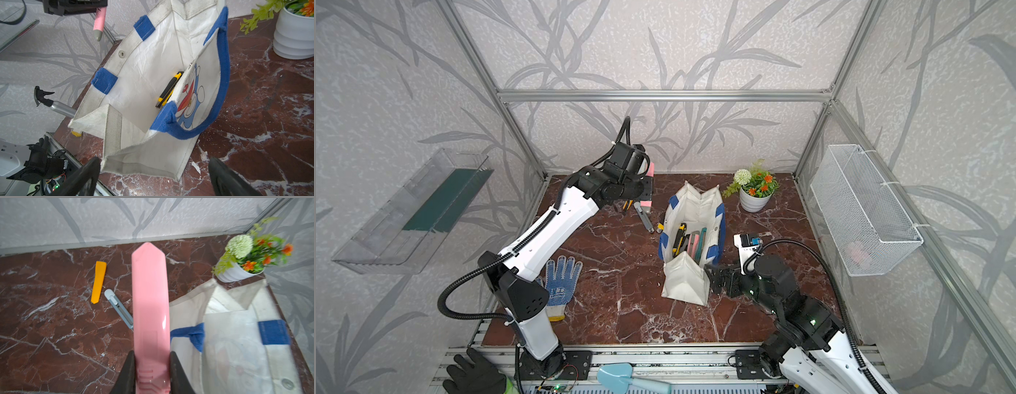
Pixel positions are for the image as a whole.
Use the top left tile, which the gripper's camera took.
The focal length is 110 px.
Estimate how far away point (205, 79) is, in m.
0.293
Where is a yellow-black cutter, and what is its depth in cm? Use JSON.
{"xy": [169, 88], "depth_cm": 36.8}
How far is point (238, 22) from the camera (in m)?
0.431
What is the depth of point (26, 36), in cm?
52.5
